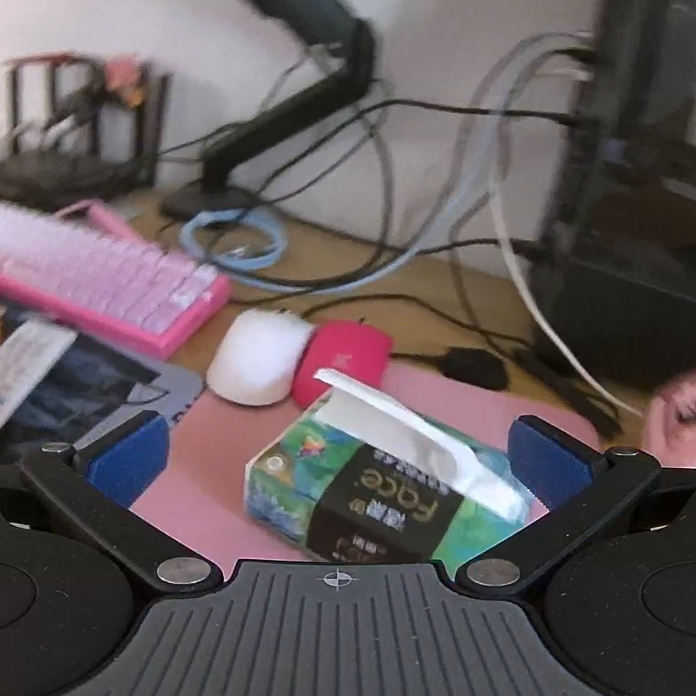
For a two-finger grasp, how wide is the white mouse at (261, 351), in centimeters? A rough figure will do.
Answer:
6 centimeters
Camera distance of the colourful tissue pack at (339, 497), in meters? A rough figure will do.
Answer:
0.24 meters
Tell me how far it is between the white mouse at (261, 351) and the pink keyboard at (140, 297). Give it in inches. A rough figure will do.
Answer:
5 inches
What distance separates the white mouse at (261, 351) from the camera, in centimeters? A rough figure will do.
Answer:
37 centimeters
